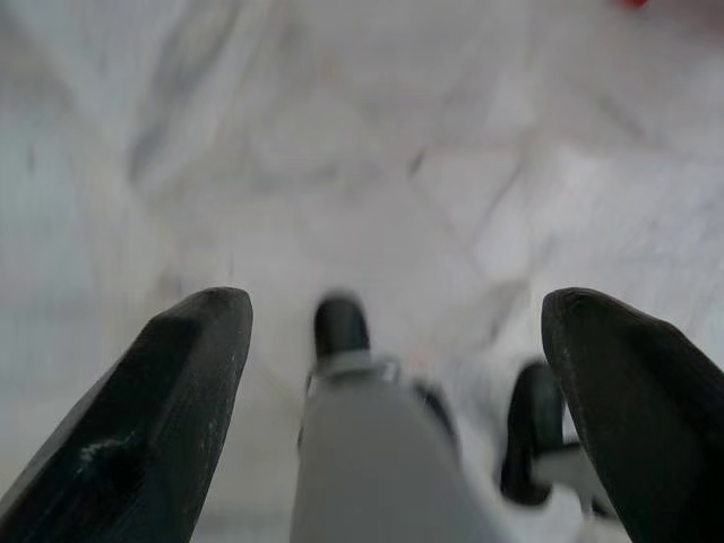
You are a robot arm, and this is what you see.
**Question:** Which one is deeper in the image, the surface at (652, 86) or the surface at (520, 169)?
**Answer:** surface at (652, 86)

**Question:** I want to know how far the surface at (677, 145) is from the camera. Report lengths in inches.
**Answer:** 31.3

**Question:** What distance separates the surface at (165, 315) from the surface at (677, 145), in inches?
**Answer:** 37.2

